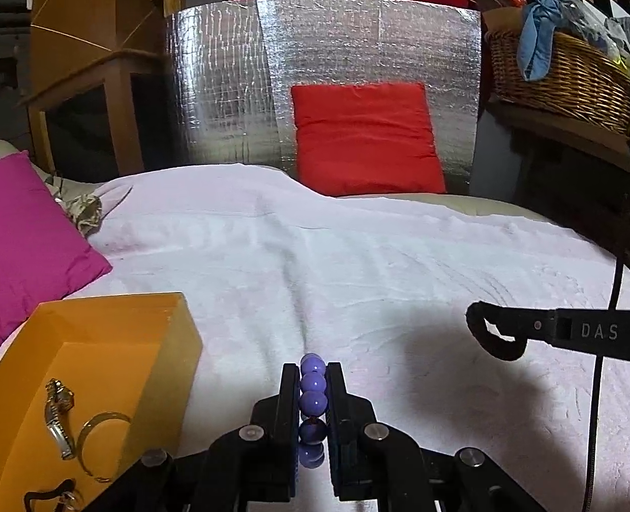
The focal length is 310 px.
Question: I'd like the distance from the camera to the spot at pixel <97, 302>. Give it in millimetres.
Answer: Looking through the camera, the spot at pixel <97, 302> is about 244 millimeters away.

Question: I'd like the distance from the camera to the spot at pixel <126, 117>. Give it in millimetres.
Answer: Looking through the camera, the spot at pixel <126, 117> is about 707 millimeters away.

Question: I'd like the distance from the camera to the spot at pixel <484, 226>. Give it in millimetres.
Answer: Looking through the camera, the spot at pixel <484, 226> is about 493 millimeters away.

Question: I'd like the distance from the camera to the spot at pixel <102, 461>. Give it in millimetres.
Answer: Looking through the camera, the spot at pixel <102, 461> is about 157 millimeters away.

